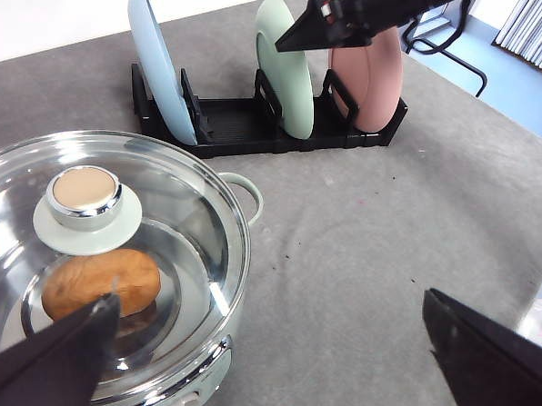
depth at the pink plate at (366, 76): 58.7 cm
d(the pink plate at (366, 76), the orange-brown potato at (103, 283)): 44.2 cm
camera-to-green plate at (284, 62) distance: 51.0 cm
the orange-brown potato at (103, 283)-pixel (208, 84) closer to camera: The orange-brown potato at (103, 283)
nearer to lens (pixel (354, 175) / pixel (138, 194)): Pixel (138, 194)
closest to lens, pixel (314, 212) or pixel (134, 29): Pixel (134, 29)
